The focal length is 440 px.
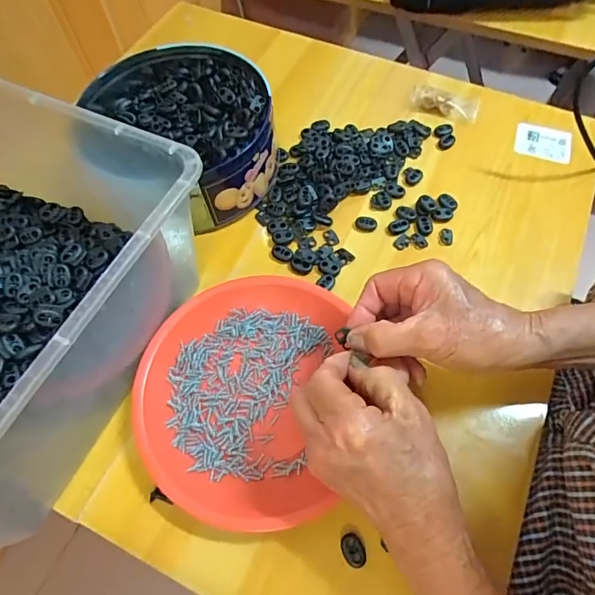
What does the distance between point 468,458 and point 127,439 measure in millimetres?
276

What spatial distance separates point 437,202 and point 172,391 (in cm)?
31.2

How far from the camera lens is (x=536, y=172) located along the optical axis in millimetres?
470

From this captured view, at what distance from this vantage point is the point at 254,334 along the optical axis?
0.384m

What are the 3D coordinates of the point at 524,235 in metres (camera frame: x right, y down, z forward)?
(0.230, -0.062, 0.437)

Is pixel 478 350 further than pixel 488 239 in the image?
No

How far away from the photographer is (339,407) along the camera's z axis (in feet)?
0.823

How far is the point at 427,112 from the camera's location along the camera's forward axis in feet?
1.665

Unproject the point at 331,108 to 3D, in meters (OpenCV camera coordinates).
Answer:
(0.043, -0.239, 0.551)

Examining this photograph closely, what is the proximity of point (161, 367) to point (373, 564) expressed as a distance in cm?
21.9

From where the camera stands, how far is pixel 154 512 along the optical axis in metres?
0.327

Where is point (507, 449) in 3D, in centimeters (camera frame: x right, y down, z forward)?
(16.9, 12.2, 34.6)

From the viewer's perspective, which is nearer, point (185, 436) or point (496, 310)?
point (496, 310)

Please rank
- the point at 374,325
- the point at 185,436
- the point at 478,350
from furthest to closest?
the point at 185,436
the point at 374,325
the point at 478,350

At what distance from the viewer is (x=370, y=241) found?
1.425 feet

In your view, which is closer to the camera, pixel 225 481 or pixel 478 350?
pixel 478 350

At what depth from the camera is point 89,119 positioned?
311 mm

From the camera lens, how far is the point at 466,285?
28.8 centimetres

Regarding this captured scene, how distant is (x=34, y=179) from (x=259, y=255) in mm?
222

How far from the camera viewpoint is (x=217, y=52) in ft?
1.519

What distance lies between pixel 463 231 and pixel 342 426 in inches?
10.84

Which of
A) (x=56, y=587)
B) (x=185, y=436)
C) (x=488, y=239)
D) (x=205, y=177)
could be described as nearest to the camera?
(x=185, y=436)

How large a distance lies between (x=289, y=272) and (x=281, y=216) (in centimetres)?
6.4
